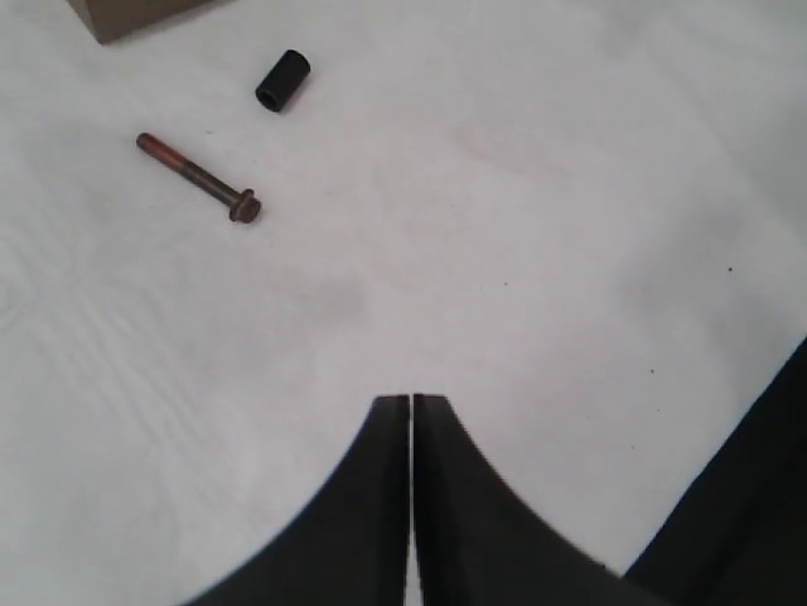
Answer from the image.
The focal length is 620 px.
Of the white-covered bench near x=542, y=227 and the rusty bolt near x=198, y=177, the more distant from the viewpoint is the white-covered bench.
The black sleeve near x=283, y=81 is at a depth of 37 cm.
